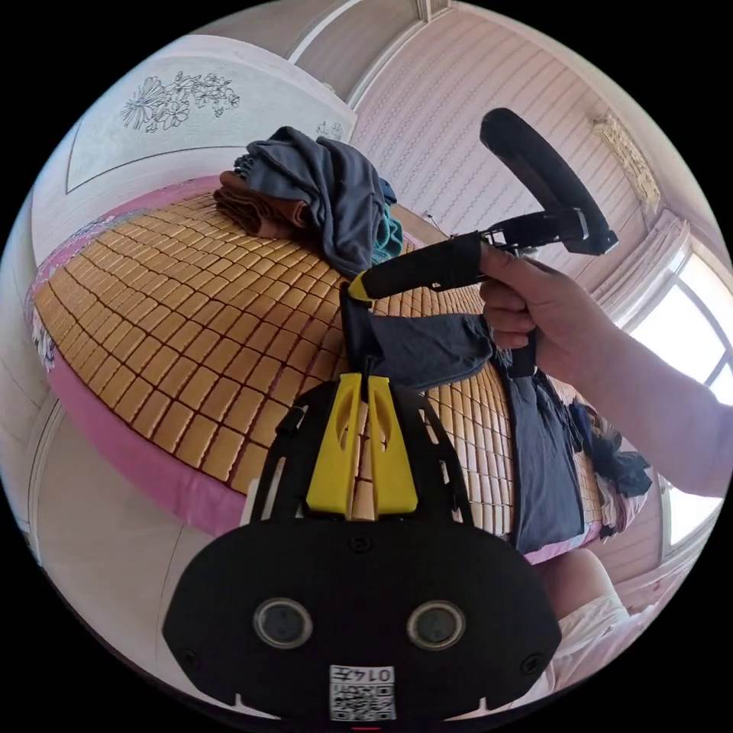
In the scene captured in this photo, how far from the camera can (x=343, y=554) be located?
0.140ft

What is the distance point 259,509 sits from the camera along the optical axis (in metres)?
0.056

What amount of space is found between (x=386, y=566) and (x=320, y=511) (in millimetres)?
28

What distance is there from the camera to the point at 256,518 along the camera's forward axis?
0.054m

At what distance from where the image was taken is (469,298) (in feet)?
2.192

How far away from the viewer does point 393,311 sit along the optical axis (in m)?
0.376

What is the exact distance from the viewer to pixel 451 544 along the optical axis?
4.4cm

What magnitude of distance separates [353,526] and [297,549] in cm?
1.7

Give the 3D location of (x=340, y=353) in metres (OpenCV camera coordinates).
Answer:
(-0.038, -0.024, 0.266)

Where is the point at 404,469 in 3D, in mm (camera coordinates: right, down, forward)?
(12, 34, 72)

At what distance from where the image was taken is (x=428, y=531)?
1.89 inches

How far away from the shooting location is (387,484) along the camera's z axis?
0.219 ft

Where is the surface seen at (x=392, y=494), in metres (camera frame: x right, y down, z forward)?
(0.007, 0.040, 0.064)

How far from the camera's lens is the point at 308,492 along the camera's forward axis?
0.206 feet
